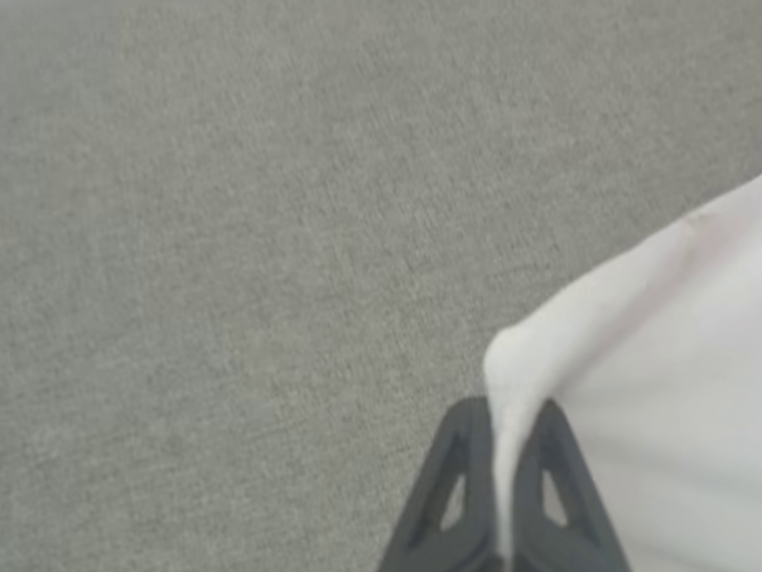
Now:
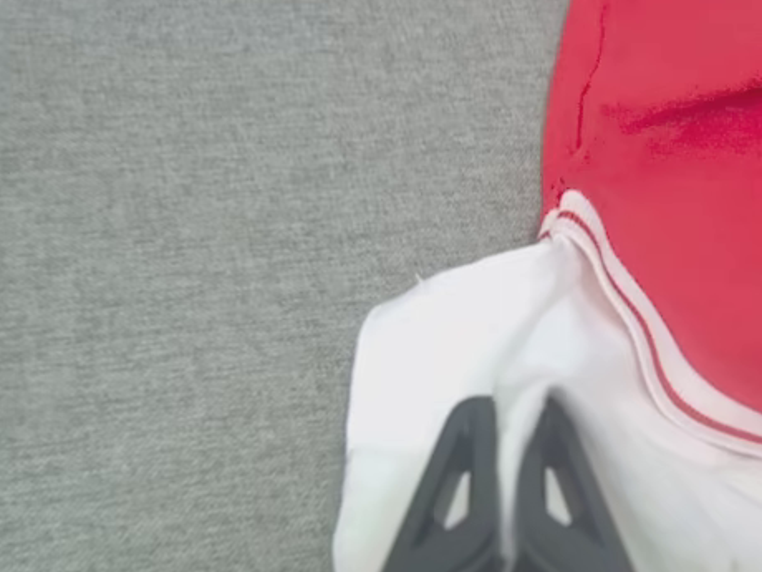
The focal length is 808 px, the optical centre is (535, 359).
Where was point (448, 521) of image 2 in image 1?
on the gripper
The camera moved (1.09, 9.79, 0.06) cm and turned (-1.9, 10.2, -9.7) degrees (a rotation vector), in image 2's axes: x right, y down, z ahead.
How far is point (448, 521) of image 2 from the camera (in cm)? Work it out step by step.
In image 1: it moves with the camera, so can't triangulate
Estimated depth: about 8.2 cm
